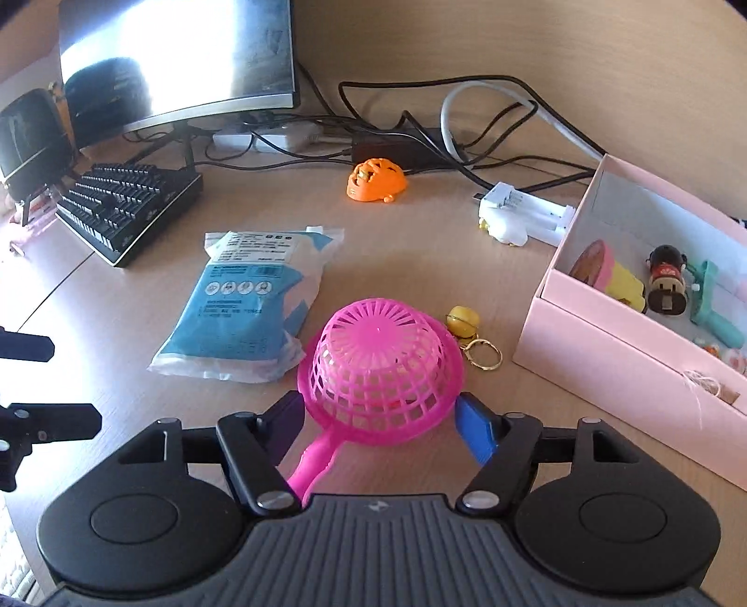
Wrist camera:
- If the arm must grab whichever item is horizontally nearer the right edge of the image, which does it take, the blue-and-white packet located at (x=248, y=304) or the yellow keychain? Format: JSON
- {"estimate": "the yellow keychain"}
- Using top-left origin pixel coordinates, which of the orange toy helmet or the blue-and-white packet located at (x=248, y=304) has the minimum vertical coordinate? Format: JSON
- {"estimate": "the orange toy helmet"}
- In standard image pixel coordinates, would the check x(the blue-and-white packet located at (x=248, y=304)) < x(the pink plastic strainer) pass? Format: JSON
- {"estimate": "yes"}
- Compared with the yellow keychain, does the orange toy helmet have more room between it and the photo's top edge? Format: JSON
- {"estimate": "no"}
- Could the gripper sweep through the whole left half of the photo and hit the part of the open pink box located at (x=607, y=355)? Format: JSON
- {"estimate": "no"}
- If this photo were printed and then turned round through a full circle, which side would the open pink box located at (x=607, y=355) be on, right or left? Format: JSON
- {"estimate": "right"}
